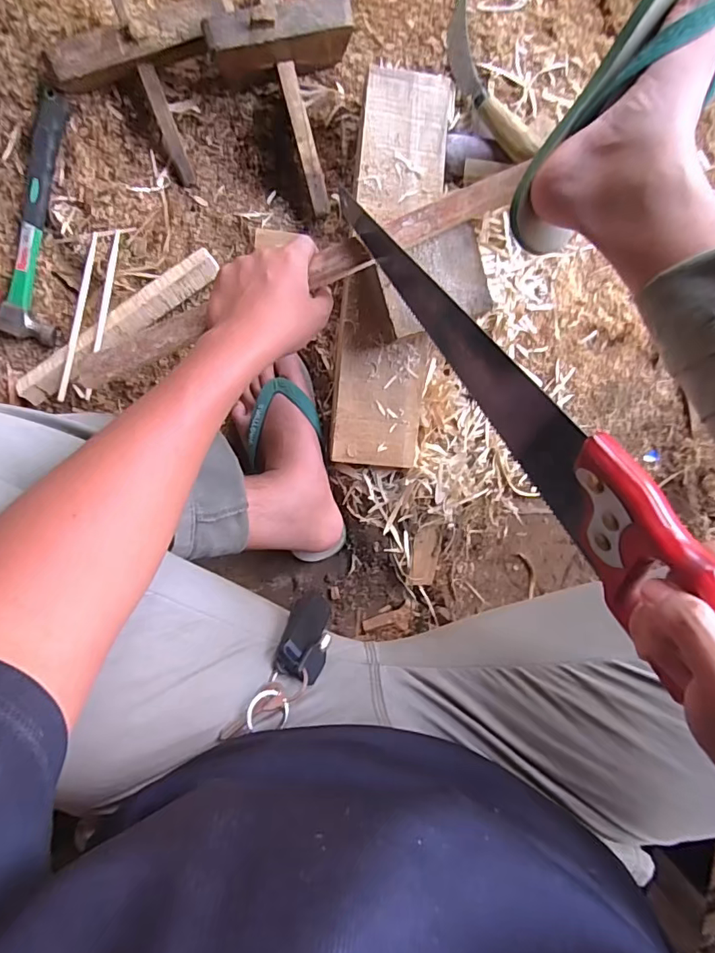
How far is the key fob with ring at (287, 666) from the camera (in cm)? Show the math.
Edge pixels: (315, 591), (231, 738)
True size ≈ 12.9 cm
Size in pixels = √((315 - 231)² + (738 - 591)²) = 169 px
Focal length ≈ 490 px
Distance = focal length × true size / size in pixels = 490 × 12.9 / 169 = 37.4 cm
